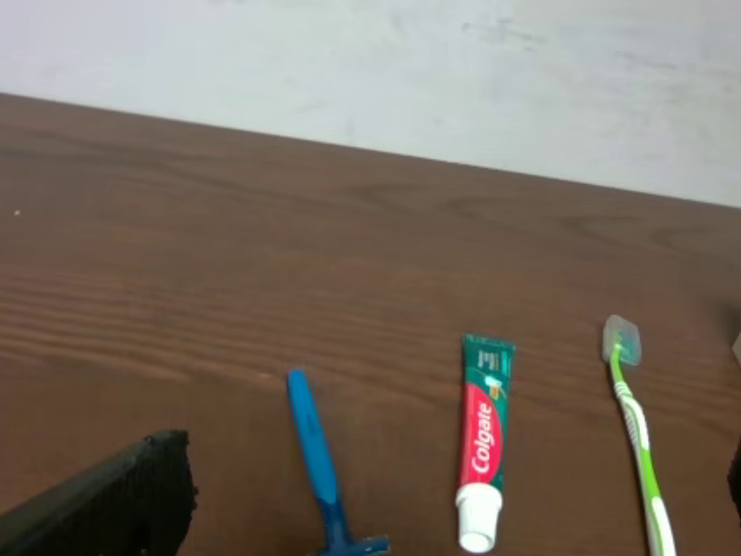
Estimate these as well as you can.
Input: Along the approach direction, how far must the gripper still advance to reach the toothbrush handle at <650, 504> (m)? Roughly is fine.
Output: 0.13 m along the approach axis.
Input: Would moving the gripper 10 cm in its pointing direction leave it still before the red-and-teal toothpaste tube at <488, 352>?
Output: Yes.
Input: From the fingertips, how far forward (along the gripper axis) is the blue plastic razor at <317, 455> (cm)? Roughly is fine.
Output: 13 cm from the fingertips.
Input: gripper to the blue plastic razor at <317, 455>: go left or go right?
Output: Easy: left.
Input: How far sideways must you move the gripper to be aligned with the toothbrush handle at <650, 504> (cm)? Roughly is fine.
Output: It's 10 cm right.
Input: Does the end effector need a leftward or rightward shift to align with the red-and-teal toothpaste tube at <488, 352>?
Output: Going by the photo, right.
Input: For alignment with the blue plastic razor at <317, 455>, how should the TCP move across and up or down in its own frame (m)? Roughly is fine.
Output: In the tool frame, pointing the fingers straight at the blue plastic razor at <317, 455> calls for a shift of 0.06 m left and 0.13 m down.
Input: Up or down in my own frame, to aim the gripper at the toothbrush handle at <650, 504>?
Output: In the tool frame, pointing straight at the toothbrush handle at <650, 504> requires the gripper to move down.
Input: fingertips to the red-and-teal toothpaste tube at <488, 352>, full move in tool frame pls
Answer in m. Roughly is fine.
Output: You'd move 0.02 m right, 0.14 m down and 0.22 m forward.
